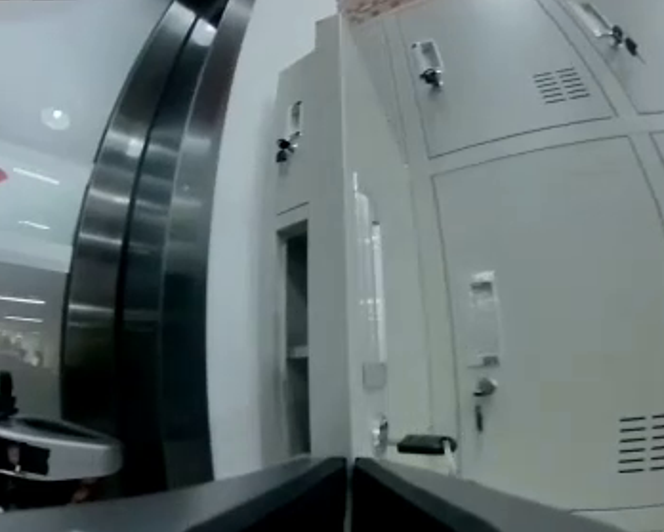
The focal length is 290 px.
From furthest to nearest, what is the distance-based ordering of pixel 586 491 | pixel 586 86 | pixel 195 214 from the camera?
pixel 195 214 > pixel 586 86 > pixel 586 491

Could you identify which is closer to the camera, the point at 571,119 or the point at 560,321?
the point at 560,321

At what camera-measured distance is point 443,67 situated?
416 millimetres

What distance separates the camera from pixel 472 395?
0.886 feet

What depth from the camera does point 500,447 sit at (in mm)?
235

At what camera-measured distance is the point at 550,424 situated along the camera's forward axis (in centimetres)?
21.4

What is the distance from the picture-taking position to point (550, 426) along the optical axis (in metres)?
0.214

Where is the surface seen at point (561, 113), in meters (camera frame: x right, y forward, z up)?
(0.285, 0.293, 0.209)

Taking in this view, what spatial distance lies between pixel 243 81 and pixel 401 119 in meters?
0.423

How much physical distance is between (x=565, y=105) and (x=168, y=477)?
0.716 m

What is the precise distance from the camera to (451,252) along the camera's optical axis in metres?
0.332

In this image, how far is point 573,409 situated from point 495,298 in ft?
0.473

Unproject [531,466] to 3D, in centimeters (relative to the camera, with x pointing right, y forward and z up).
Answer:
(20.5, 21.0, -20.0)

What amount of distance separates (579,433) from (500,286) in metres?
0.177

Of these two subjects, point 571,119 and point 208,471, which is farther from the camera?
point 208,471

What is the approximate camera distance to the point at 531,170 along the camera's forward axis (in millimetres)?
300

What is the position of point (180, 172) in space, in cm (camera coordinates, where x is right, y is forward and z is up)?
(-24.2, 44.1, 15.5)

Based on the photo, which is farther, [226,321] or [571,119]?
[226,321]

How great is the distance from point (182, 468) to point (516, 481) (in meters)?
0.421

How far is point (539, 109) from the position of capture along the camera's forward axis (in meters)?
0.312

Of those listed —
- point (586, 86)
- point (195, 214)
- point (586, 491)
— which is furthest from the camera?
point (195, 214)

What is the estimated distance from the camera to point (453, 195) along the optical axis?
0.351 meters

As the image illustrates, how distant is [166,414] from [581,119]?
0.658 metres
